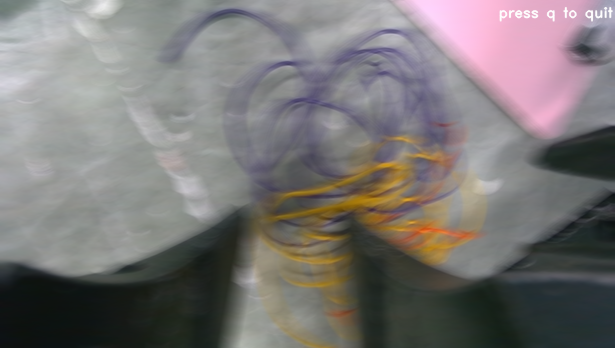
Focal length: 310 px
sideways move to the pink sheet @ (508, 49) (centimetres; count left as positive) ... -13
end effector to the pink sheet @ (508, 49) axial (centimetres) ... 11
